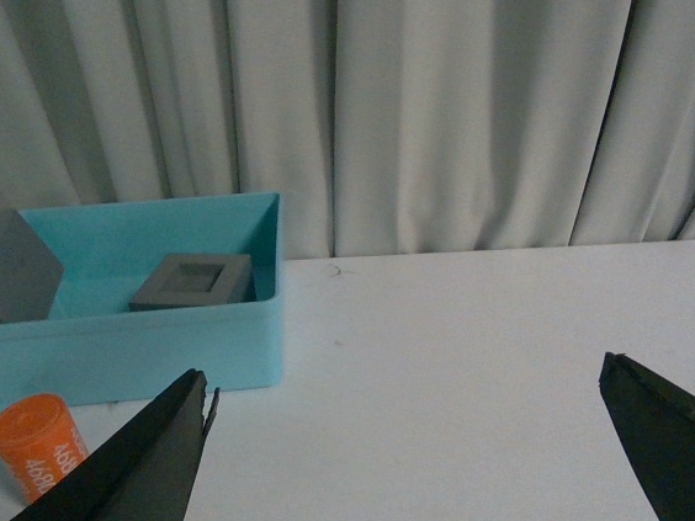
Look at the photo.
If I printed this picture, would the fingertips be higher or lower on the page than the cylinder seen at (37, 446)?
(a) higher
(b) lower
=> (a)
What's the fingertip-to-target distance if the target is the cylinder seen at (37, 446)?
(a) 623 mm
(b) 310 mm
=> (b)
